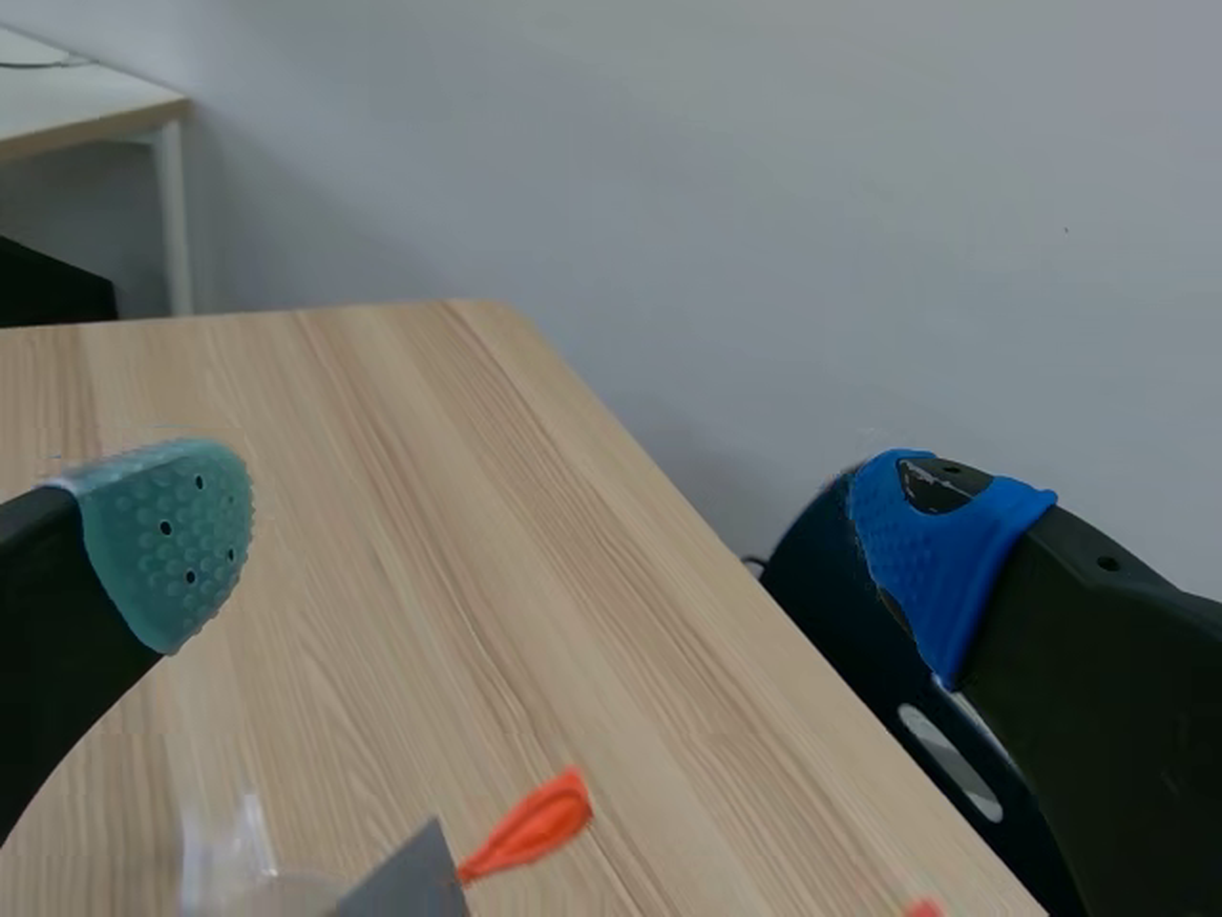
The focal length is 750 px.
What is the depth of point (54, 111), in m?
0.92
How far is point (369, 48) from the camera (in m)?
0.94
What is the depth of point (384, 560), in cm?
50.4
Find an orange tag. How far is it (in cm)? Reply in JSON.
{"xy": [554, 812], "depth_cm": 23.4}
